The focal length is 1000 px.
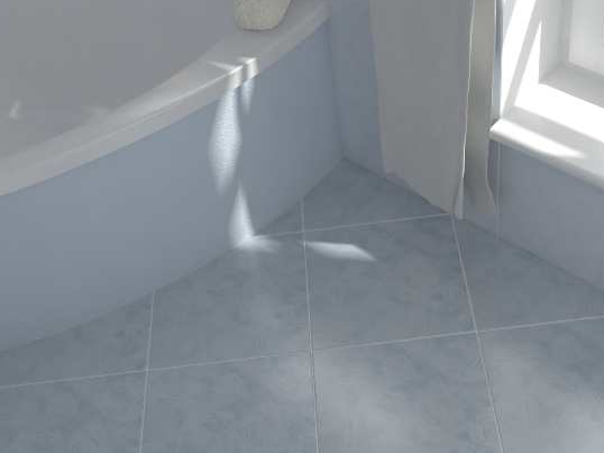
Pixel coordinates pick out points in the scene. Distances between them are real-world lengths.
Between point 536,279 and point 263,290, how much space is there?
574mm

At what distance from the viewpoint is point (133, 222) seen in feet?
6.62

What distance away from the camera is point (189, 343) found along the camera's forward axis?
2057 millimetres

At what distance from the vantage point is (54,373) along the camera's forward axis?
2047 mm

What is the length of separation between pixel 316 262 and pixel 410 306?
24 centimetres

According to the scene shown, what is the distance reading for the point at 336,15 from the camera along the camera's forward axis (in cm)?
208

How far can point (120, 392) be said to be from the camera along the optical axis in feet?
6.54

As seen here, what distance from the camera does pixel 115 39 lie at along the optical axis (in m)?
2.45

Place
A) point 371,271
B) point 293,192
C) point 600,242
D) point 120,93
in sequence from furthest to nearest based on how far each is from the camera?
point 120,93
point 293,192
point 371,271
point 600,242

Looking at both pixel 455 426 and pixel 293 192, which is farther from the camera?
pixel 293 192

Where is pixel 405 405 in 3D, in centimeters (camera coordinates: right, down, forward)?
(20, 34, 189)

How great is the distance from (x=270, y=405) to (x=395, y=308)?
0.33 meters

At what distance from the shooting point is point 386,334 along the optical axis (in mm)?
2010

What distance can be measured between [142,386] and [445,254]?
2.26 ft

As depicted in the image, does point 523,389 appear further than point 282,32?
No

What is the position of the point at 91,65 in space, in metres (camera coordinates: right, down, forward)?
(-0.53, -0.40, 2.51)

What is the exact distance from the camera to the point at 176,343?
81.2 inches

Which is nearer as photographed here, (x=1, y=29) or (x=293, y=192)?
(x=293, y=192)

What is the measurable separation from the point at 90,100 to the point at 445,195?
1007mm

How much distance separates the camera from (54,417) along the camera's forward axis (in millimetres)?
1972

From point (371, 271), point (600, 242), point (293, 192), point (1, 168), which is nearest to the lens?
point (1, 168)

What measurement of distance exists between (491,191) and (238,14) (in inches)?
25.1

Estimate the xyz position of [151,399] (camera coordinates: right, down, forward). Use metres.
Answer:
(-0.30, 0.34, 1.97)
